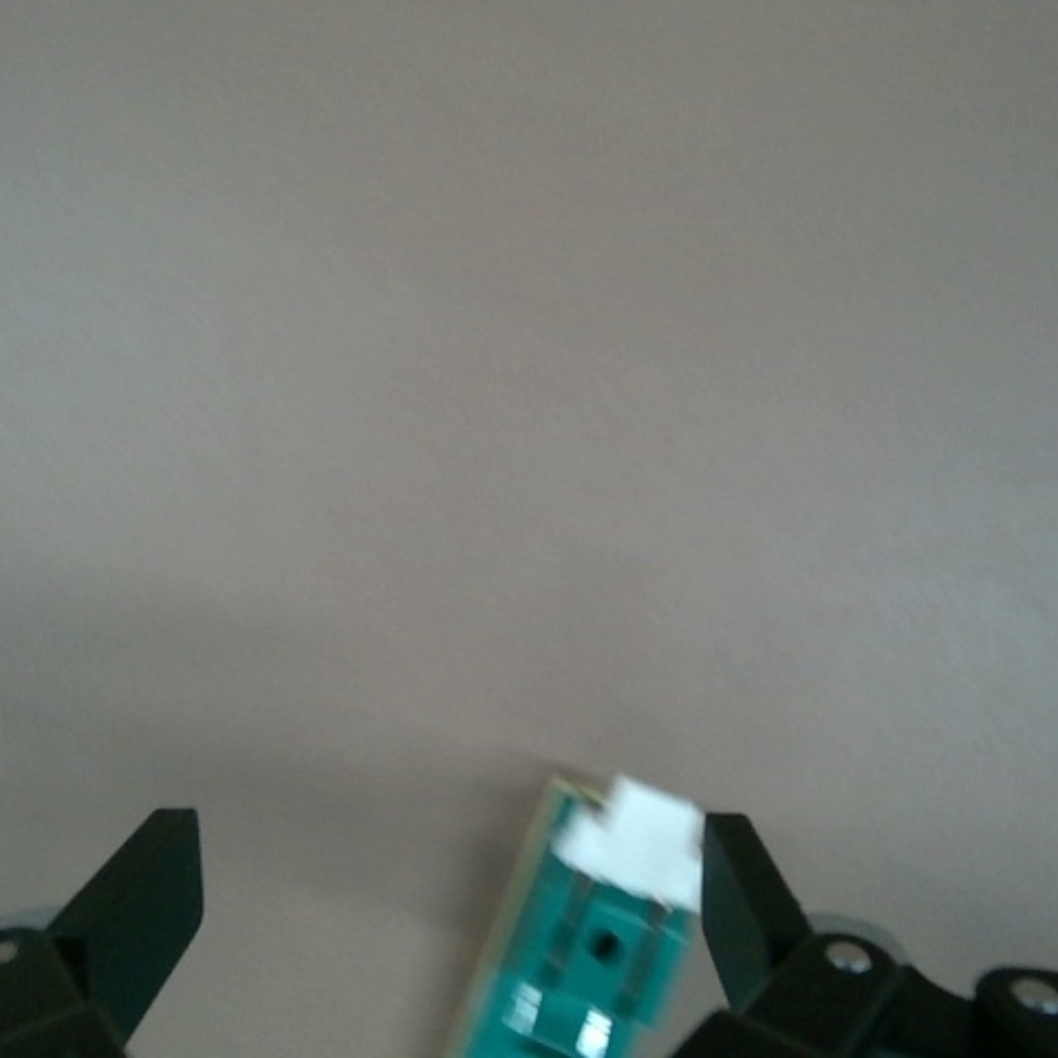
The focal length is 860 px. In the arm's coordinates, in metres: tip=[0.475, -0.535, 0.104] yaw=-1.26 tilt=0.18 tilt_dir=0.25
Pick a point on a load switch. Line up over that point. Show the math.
Load switch: pixel (607, 937)
Spot straight below the gripper: (471, 762)
Offset right in the image ≈ 0.037 m
Offset up in the image ≈ -0.040 m
Image right, in the arm's axes = (cos(yaw), sin(yaw)) = (cos(-1.26), sin(-1.26)) = (0.306, -0.952)
Image up, in the arm's axes = (-sin(yaw), cos(yaw)) = (0.952, 0.306)
Move = offset right × image right + offset up × image up = 0.037 × (0.306, -0.952) + (-0.040) × (0.952, 0.306) = (-0.027, -0.047) m
Target = tip + move = (0.475, -0.535) + (-0.027, -0.047) = (0.448, -0.582) m
Length of the move = √((-0.027)² + (-0.047)²) = 0.054 m
Lined up before the move (within 0.02 m)? 0.054 ≥ 0.02, so no
